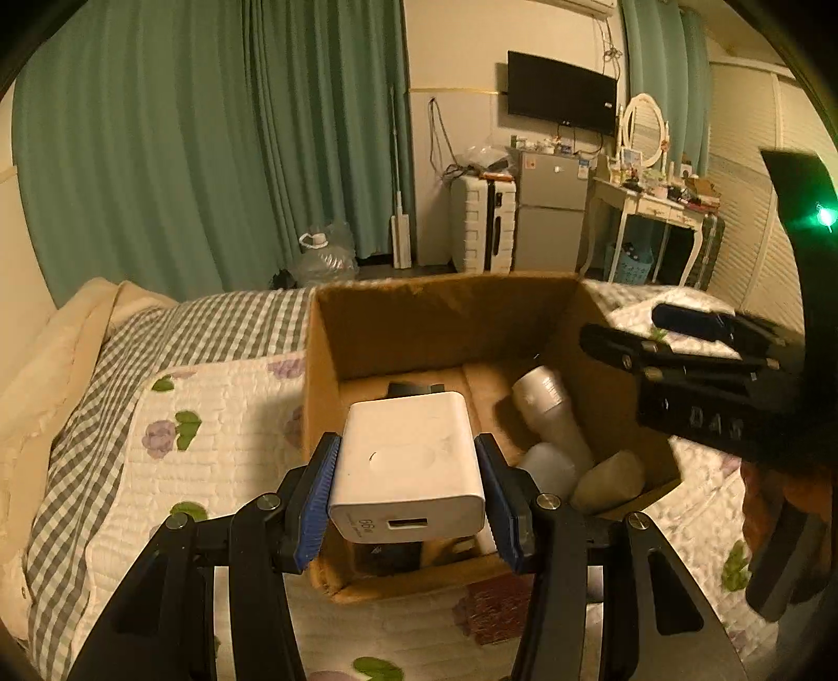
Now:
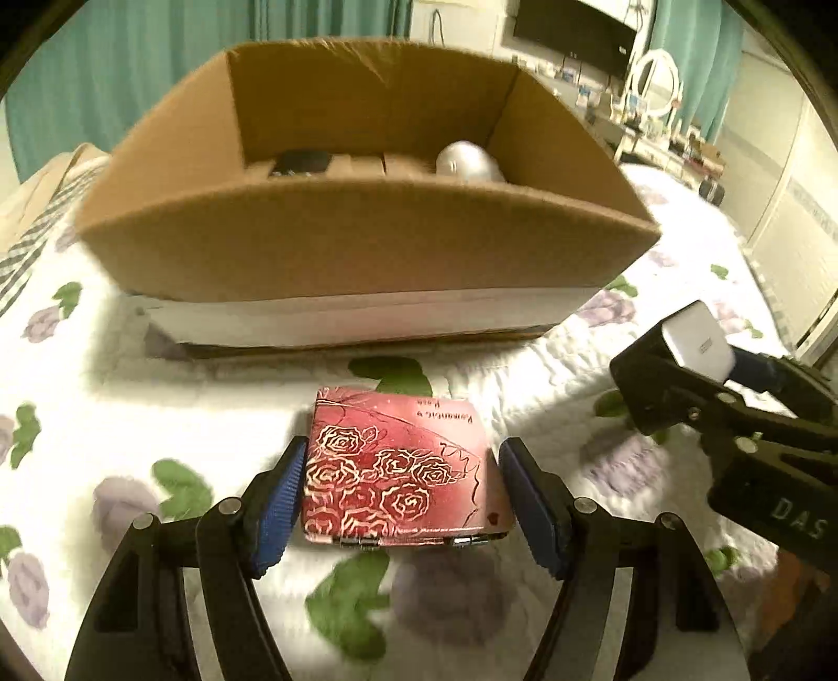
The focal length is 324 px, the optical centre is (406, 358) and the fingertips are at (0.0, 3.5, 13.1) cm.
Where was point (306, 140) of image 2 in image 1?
[394, 363]
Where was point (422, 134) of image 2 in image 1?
[494, 343]
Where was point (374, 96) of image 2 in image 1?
[452, 323]
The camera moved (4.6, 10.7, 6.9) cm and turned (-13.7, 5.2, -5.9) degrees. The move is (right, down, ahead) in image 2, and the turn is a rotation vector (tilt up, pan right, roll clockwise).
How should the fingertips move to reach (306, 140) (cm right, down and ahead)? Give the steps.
Match in image 1: (394, 363)
Lens distortion: too large to triangulate
Estimated depth ≈ 20.3 cm
Right of the camera ≈ -7.9 cm
Down from the camera ≈ -17.2 cm
From the fingertips = (right, down, depth) - fingertips = (-7.9, -17.2, 20.3) - (0.0, 3.5, 13.1) = (-7.9, -20.7, 7.2) cm
If I closed now, would that point be between the fingertips? no
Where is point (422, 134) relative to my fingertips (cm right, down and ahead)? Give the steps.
Match in image 1: (494, 343)
Lens distortion: too large to triangulate
Estimated depth ≈ 21.6 cm
Right of the camera ≈ 1.3 cm
Down from the camera ≈ -18.1 cm
From the fingertips = (right, down, depth) - fingertips = (1.3, -18.1, 21.6) - (0.0, 3.5, 13.1) = (1.3, -21.6, 8.5) cm
If I closed now, would that point be between the fingertips? no
